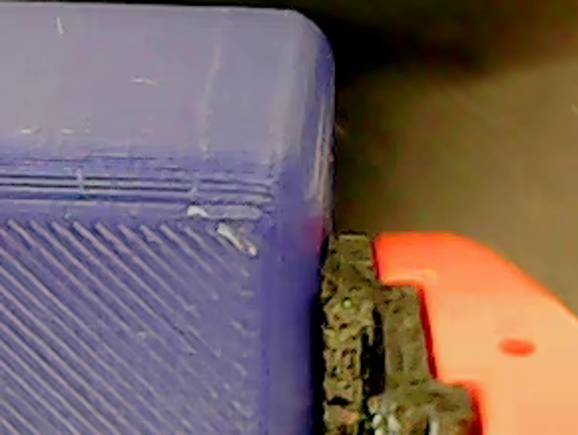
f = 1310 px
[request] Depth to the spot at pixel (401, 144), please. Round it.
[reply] The camera is 0.05m from the spot at pixel (401, 144).
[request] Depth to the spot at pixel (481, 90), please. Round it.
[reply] The camera is 0.05m from the spot at pixel (481, 90).
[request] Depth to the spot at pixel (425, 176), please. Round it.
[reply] The camera is 0.05m from the spot at pixel (425, 176).
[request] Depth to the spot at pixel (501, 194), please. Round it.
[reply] The camera is 0.05m from the spot at pixel (501, 194).
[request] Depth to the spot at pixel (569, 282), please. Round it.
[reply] The camera is 0.05m from the spot at pixel (569, 282).
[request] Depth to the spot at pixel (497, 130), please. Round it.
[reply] The camera is 0.05m from the spot at pixel (497, 130).
